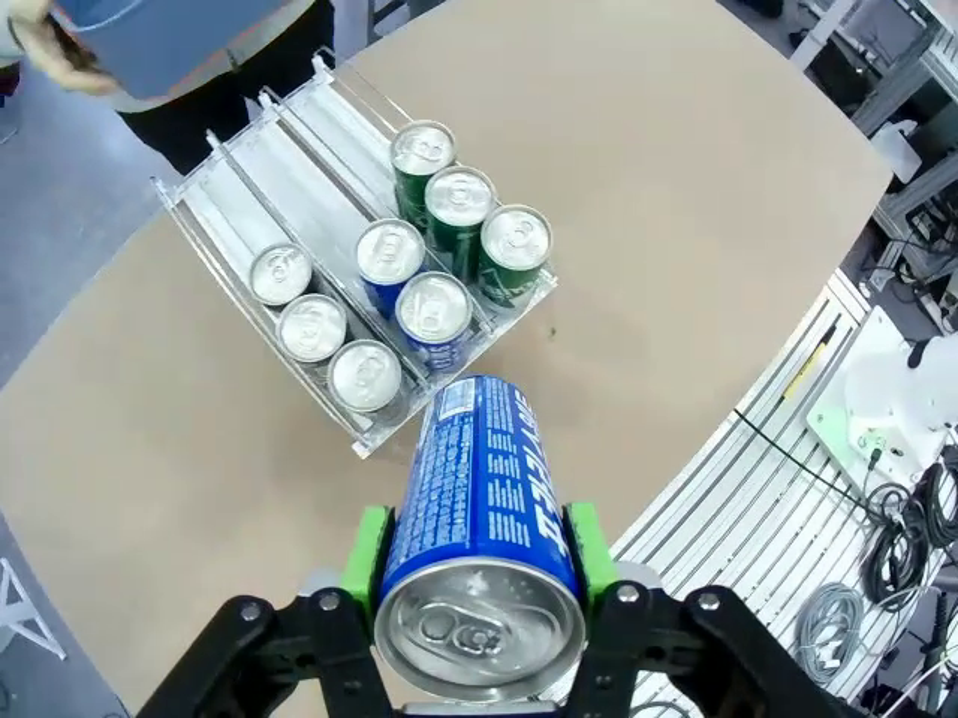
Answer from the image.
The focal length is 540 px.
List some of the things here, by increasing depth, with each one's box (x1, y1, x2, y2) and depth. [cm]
- silver can: [328, 340, 404, 420]; 37.5 cm
- silver can: [277, 295, 349, 368]; 38.0 cm
- green soda can: [478, 205, 552, 307]; 38.2 cm
- green soda can: [425, 166, 497, 283]; 38.7 cm
- silver can: [248, 244, 314, 308]; 38.9 cm
- green soda can: [391, 121, 457, 232]; 39.6 cm
- coiled gray cable: [795, 583, 865, 687]; 58.3 cm
- coiled black cable: [861, 500, 931, 613]; 58.9 cm

